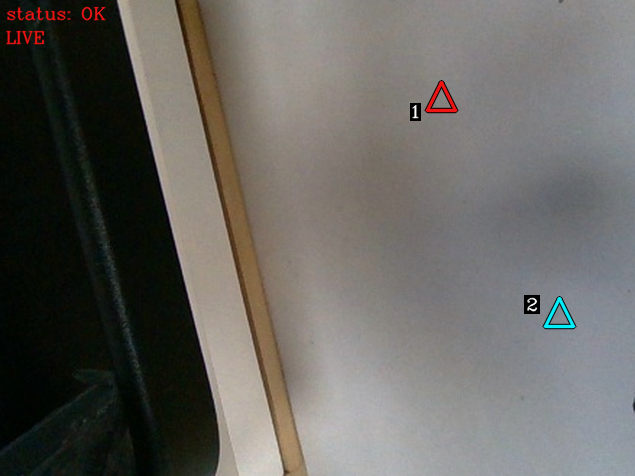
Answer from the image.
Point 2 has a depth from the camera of two hundred seven millimetres.
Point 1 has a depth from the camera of two hundred nineteen millimetres.
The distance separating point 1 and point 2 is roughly ninety-one millimetres.
